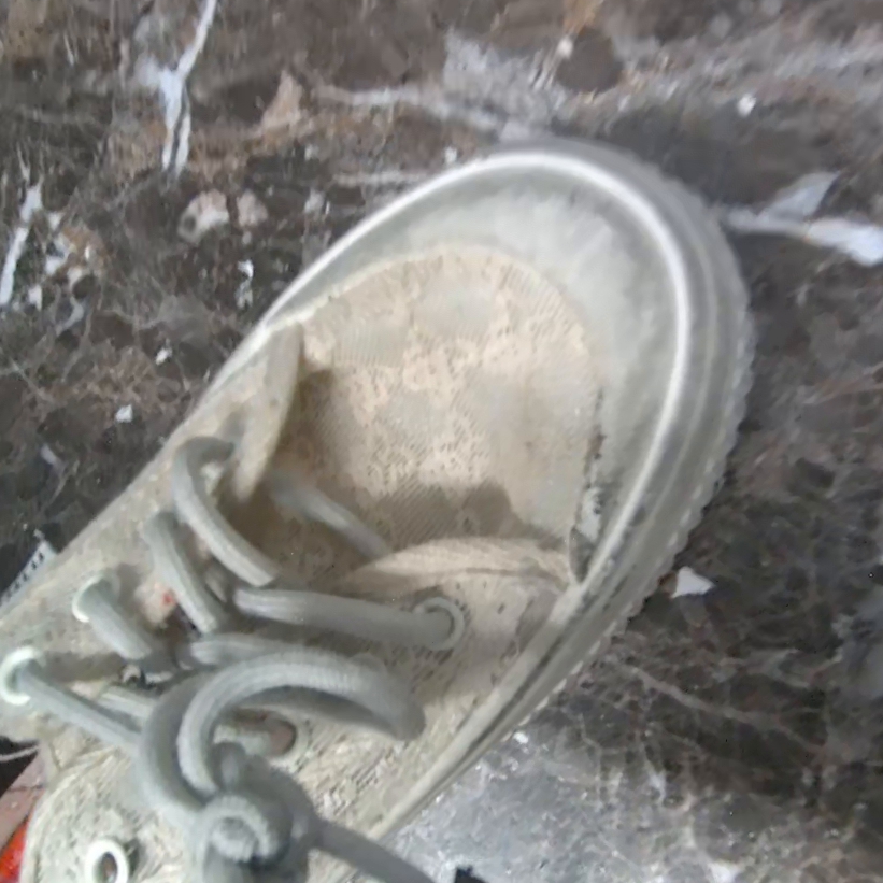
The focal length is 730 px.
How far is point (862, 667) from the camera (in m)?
0.15
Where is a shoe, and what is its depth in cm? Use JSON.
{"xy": [458, 436], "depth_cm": 13.5}
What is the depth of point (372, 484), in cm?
13.9
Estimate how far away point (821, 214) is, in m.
0.16
